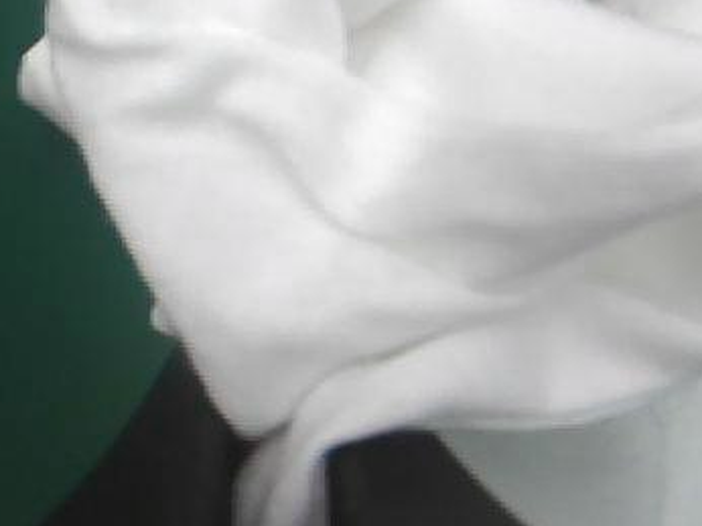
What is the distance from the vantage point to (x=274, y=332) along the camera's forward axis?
87 mm

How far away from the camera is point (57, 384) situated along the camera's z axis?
394 millimetres

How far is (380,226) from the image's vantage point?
0.299ft

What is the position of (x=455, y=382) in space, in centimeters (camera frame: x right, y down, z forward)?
(0.9, 1.0, 9.2)

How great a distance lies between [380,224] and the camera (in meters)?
0.091

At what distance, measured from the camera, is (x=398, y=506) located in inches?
3.26

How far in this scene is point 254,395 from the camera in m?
0.090

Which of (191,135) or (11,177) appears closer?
(191,135)

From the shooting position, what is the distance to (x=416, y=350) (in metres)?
0.092

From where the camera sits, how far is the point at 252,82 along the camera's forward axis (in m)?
0.088

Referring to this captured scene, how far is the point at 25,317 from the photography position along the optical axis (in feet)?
1.339

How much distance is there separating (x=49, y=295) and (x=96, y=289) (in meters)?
0.024

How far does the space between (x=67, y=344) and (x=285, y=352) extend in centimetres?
32.6

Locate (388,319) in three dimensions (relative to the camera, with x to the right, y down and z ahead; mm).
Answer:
(3, 5, 90)

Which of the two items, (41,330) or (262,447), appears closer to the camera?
(262,447)

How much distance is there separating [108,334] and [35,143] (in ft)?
0.325

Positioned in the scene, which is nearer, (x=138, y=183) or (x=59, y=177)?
(x=138, y=183)

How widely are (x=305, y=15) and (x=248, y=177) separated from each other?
1.6 cm

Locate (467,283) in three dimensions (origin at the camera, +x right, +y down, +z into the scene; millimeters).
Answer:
(11, 2, 95)
